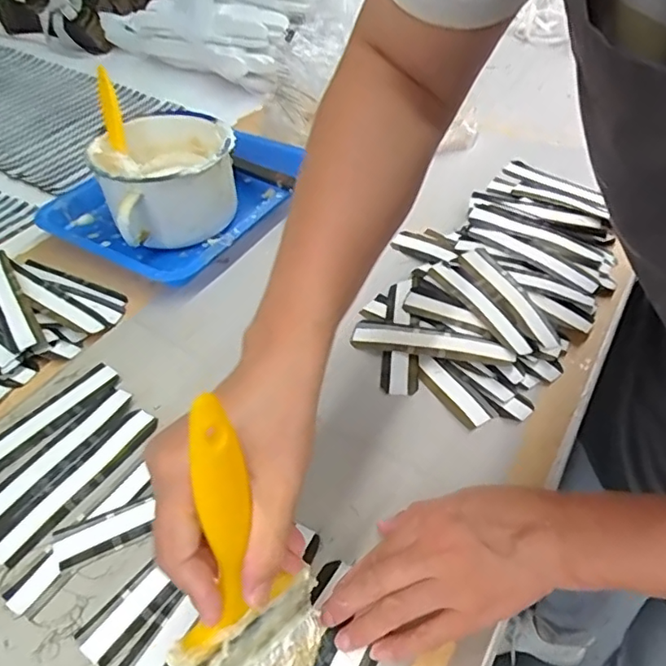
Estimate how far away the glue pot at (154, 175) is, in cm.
61.5
